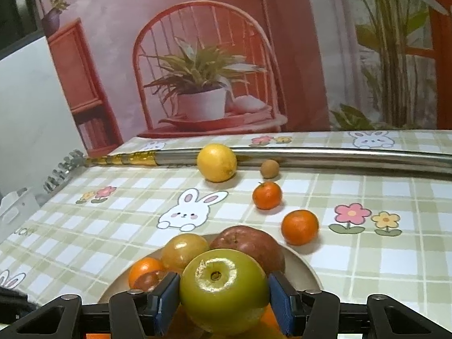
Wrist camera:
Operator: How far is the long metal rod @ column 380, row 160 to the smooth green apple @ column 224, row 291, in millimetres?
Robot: Approx. 315 millimetres.
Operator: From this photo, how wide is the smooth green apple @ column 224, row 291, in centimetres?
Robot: Approx. 4.1 centimetres.
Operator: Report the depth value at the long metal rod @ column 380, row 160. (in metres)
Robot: Approx. 0.350 metres.
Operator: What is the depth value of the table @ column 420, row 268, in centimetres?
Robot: Approx. 22.3 centimetres.
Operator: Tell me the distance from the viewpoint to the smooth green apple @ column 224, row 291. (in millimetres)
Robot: Approx. 127 millimetres.
